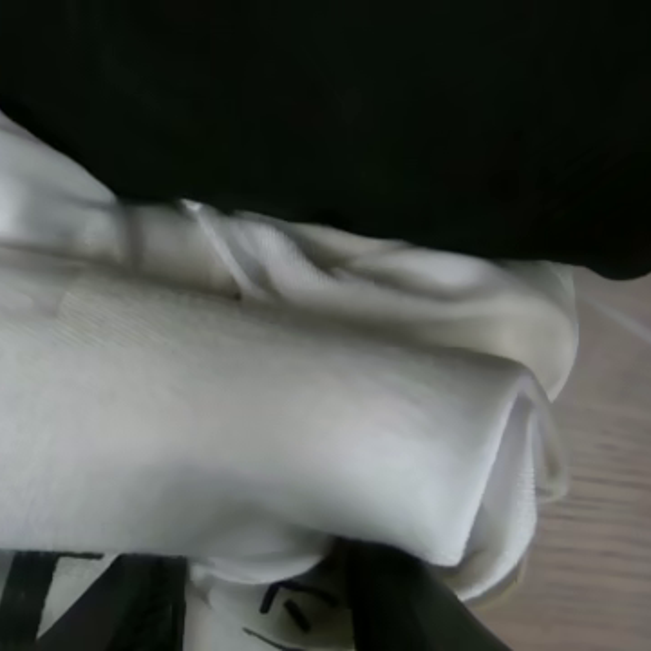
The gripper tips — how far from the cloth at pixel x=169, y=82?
approximately 7.0 centimetres
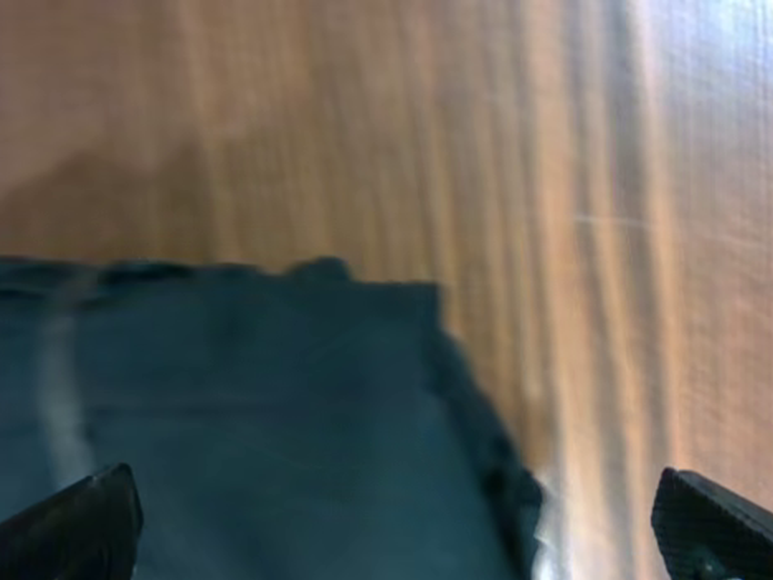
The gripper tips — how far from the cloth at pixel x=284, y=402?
approximately 4.9 centimetres
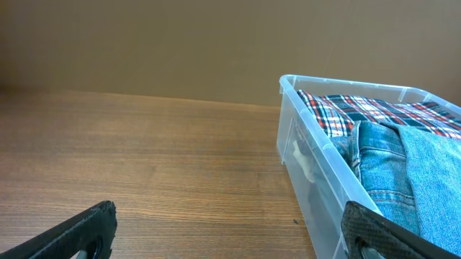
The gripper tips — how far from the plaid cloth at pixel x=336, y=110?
approximately 28.6 centimetres
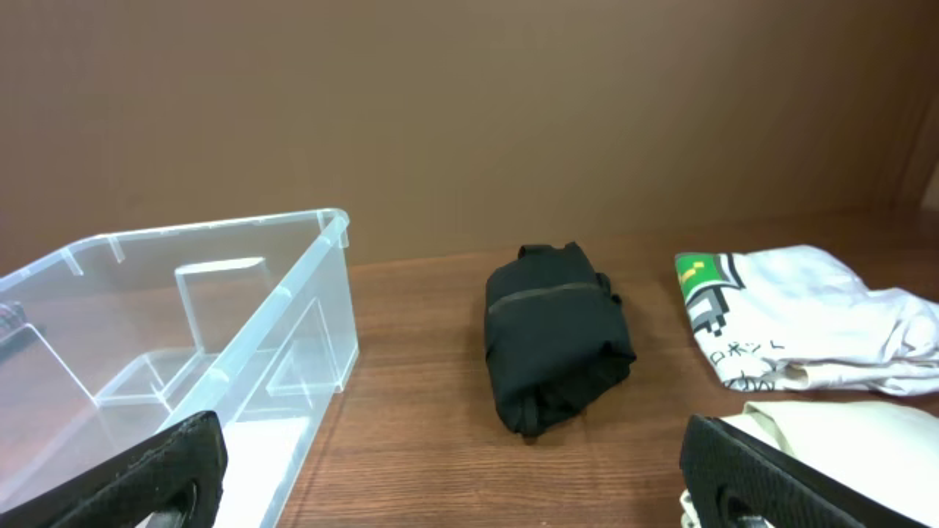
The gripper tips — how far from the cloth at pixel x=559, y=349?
approximately 23.6 centimetres
